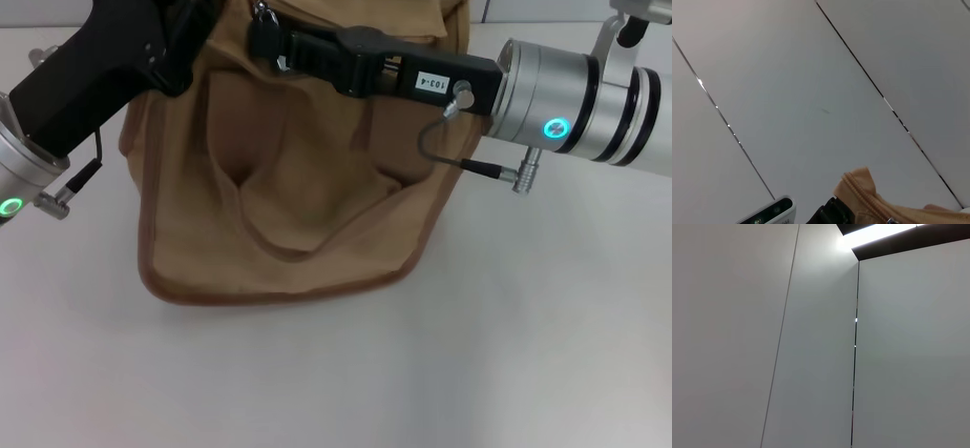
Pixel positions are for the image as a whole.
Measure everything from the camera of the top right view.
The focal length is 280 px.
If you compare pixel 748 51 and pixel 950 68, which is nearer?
pixel 950 68

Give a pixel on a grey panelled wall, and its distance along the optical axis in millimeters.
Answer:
[812, 93], 777 millimeters

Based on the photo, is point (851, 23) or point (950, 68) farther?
point (851, 23)

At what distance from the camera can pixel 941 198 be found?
29.72 inches

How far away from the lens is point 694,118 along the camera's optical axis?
28.70 inches

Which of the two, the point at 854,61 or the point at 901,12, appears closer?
the point at 901,12

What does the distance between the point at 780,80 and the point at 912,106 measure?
1.196ft

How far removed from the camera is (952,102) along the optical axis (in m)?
0.703

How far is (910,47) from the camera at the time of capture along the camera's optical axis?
2.375 feet

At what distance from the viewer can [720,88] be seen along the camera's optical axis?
75.1 centimetres

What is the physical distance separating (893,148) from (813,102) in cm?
25.2

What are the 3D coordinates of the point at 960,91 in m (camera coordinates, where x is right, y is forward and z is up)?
(0.325, 0.677, 0.050)

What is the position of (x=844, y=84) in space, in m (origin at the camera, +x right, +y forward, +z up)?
(0.057, 0.792, 0.079)

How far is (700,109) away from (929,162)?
0.621 metres

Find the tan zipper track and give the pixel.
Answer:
(876, 206)

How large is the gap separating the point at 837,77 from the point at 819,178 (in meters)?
0.279

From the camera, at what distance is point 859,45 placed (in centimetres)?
79.2

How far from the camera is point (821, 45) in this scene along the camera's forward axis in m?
0.804

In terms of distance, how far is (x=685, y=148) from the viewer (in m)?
0.713
